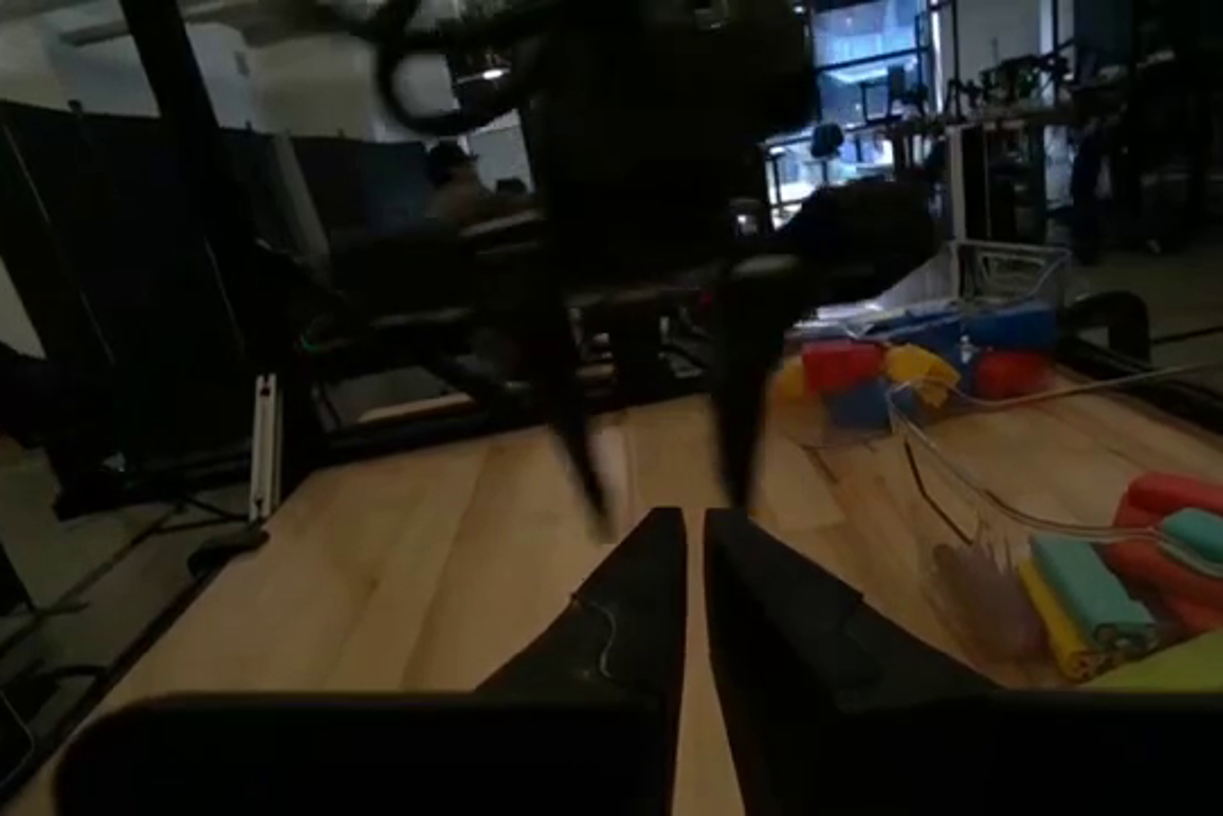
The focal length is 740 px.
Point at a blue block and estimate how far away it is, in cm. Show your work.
Location: (1015, 327)
Endpoints: (965, 326), (1056, 326)
Span in pixels = 1056 − 965 = 91 px
Physical span ≈ 7.8 cm
Depth = focal length × physical span / span in pixels = 740 × 7.8 / 91 = 63.4 cm
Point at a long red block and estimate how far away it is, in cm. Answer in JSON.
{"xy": [1160, 490], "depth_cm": 35.2}
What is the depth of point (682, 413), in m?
0.721
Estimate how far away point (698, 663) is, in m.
0.368
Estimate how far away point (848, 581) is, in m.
0.409
